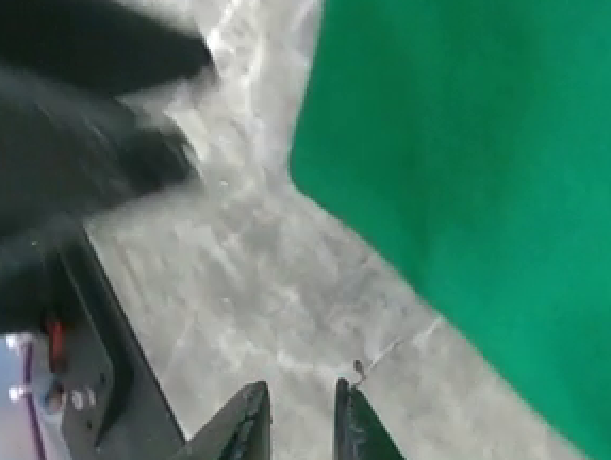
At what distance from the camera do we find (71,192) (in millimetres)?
150

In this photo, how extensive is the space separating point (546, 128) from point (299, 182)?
0.283 ft

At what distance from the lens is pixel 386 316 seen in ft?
0.784

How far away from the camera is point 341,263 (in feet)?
0.836

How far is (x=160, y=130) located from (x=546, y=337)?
92mm

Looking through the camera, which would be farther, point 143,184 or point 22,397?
point 22,397

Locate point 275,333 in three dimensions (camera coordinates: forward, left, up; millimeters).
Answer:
(291, 10, -36)

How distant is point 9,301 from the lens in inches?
17.10

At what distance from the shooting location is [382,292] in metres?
0.240

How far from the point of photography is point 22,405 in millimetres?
579

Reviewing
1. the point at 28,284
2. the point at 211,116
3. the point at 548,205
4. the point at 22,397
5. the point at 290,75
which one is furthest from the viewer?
the point at 22,397

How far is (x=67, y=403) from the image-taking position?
0.469 m

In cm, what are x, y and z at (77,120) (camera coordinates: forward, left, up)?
(14.3, 3.8, 1.8)

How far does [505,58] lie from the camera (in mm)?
183

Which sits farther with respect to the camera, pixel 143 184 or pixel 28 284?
pixel 28 284

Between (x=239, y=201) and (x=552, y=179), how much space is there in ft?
0.486

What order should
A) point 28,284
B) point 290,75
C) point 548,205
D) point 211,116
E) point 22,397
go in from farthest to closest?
1. point 22,397
2. point 28,284
3. point 211,116
4. point 290,75
5. point 548,205

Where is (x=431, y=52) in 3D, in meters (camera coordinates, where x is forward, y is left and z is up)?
(0.201, -0.030, 0.042)

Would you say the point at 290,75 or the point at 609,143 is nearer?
the point at 609,143

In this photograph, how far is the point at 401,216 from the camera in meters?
0.213

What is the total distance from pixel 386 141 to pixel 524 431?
80 millimetres

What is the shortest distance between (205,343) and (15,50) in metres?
0.175

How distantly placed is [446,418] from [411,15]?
0.104 metres
